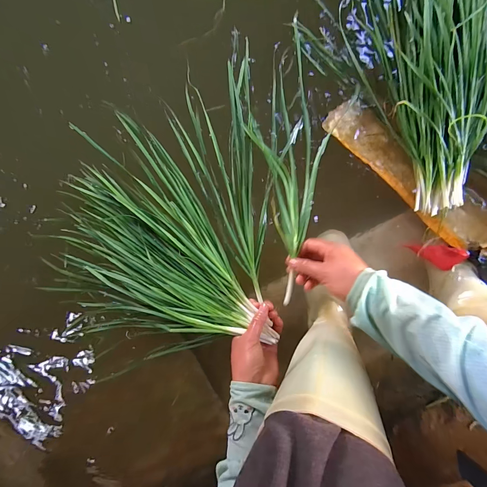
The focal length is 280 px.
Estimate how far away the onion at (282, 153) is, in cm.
42.5
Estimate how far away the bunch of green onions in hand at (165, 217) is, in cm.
45.8
